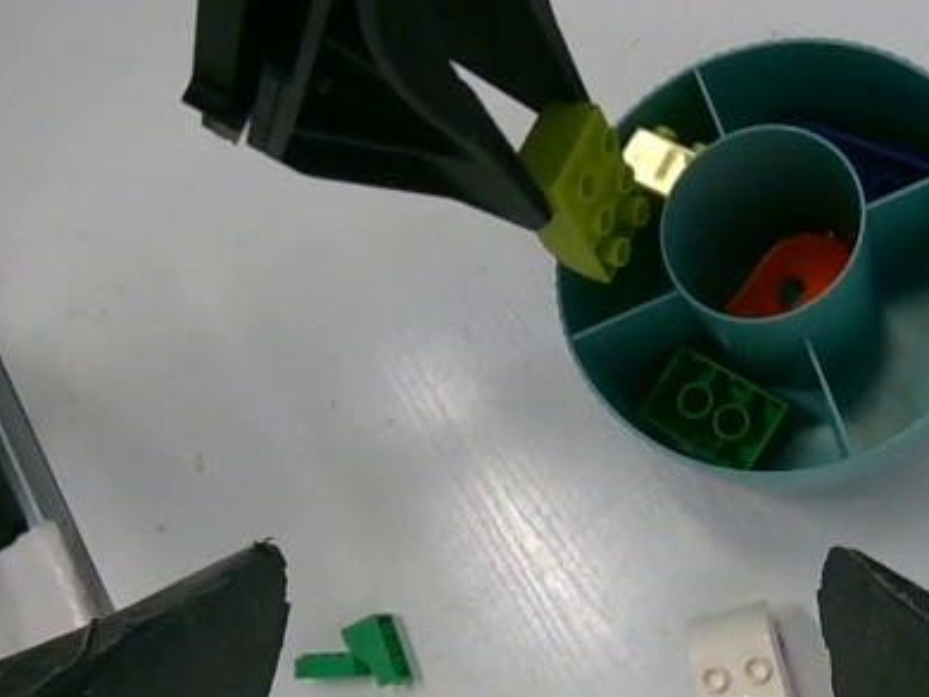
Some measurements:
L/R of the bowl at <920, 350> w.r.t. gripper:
right
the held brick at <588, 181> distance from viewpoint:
27.8 centimetres
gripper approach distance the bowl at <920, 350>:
17.9 centimetres
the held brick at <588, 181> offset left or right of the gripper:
0.6 centimetres to the right
